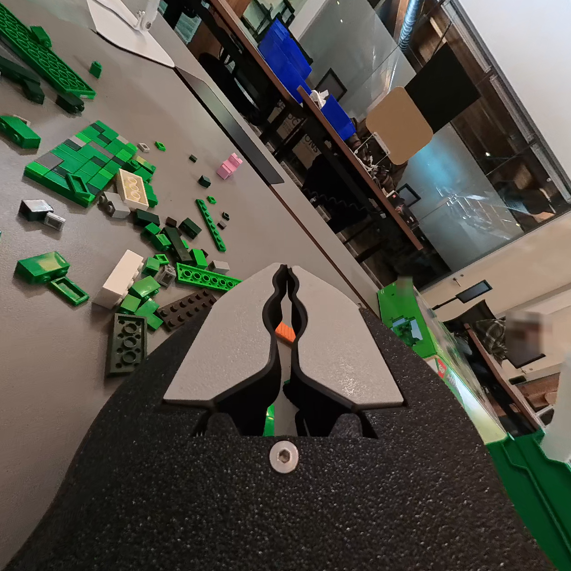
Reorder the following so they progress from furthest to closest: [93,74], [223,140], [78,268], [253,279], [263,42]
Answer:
[263,42], [223,140], [93,74], [78,268], [253,279]

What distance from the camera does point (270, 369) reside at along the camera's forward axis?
0.233ft

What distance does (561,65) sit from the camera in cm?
250.9

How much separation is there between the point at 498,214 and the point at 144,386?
14.186 ft

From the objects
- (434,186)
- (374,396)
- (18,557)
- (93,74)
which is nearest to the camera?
(18,557)

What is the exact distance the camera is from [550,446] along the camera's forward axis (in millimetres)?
217

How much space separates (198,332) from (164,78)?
0.460 m

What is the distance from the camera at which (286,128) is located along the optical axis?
11.315 ft

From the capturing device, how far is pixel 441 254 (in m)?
3.606

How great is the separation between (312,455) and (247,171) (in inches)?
17.02

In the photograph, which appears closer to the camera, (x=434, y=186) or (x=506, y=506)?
(x=506, y=506)

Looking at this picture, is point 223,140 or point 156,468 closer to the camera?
point 156,468

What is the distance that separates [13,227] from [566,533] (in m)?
0.408

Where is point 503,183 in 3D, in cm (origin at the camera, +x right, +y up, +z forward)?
(273.8, 126.6, 309.7)

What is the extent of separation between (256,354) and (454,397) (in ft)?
0.179

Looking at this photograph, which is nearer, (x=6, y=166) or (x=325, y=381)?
(x=325, y=381)

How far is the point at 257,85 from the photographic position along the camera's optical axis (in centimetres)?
157.3

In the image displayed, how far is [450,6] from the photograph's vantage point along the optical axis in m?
2.659

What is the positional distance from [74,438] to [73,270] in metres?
0.084

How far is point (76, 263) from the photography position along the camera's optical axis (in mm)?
139

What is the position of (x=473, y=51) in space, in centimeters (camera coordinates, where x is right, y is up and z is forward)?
(209.5, 258.6, 275.3)

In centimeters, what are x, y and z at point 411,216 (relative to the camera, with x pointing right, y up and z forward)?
(92.5, 49.9, 181.3)

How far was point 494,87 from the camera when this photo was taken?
9.177 feet
